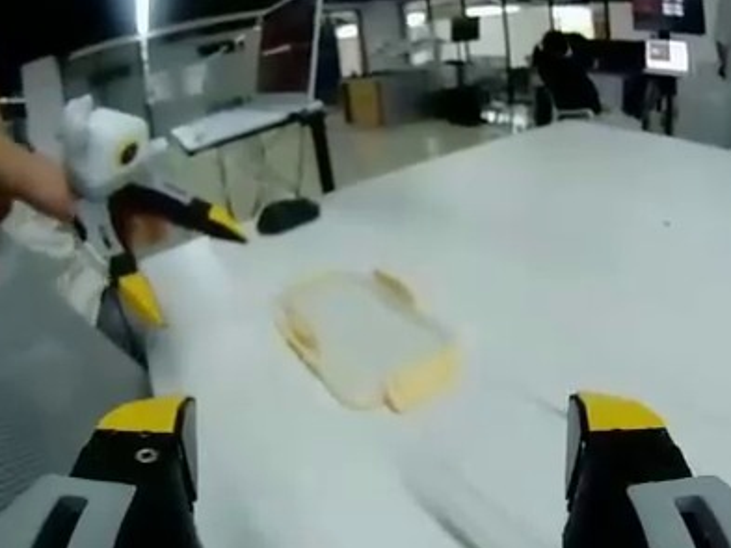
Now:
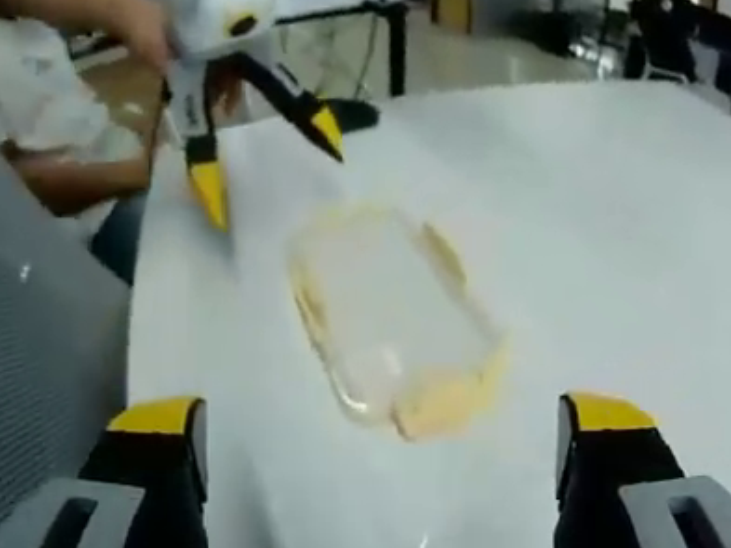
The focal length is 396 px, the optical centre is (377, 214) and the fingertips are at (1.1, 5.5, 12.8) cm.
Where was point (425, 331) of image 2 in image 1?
[391, 342]
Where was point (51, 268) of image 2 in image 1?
[78, 348]
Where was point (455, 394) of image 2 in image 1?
[425, 378]
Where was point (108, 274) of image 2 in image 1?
[125, 356]
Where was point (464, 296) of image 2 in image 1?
[415, 313]
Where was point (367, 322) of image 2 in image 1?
[344, 345]
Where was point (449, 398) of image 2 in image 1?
[421, 381]
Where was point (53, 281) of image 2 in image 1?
[82, 358]
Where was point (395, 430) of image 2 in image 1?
[387, 408]
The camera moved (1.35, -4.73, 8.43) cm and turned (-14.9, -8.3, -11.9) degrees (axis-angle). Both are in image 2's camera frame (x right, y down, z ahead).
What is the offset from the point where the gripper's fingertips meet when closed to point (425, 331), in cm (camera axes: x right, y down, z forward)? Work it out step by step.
Match in image 1: (391, 342)
Lens distortion: small
With the camera's turn undone = (391, 342) rotated by (14.9, 8.3, 11.9) degrees = (431, 242)
Disparity in y = 242 - 331 = -89 px
Pixels from centre = 242 - 214 = 28 px
Depth = (focal length * move down - pixels from centre * move ahead) / disparity = (396 * (-4.73) - 28 * 8.43) / (-89) = (-1873.08 - 236.04) / (-89) = -2109.12 / (-89) = 23.7 cm
Right of the camera ~ 2.9 cm
Down from the camera ~ 7.3 cm
Offset = (right, down, depth) - fingertips = (2.9, 7.3, 23.7) - (1.1, 5.5, 12.8) = (1.8, 1.8, 10.9) cm
Between the fingers? no
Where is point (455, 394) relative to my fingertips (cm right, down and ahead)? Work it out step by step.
Match in image 1: (425, 378)
Lens distortion: large, but it has little effect on this depth
With the camera's turn undone = (425, 378) rotated by (14.9, 8.3, 11.9) degrees = (456, 281)
Disparity in y = 281 - 394 = -113 px
Pixels from centre = 281 - 214 = 67 px
Depth = (focal length * move down - pixels from centre * move ahead) / disparity = (396 * (-4.73) - 67 * 8.43) / (-113) = (-1873.08 - 564.81) / (-113) = -2437.89 / (-113) = 21.6 cm
Right of the camera ~ 4.6 cm
Down from the camera ~ 10.8 cm
Offset = (right, down, depth) - fingertips = (4.6, 10.8, 21.6) - (1.1, 5.5, 12.8) = (3.5, 5.3, 8.8) cm
Between the fingers? no
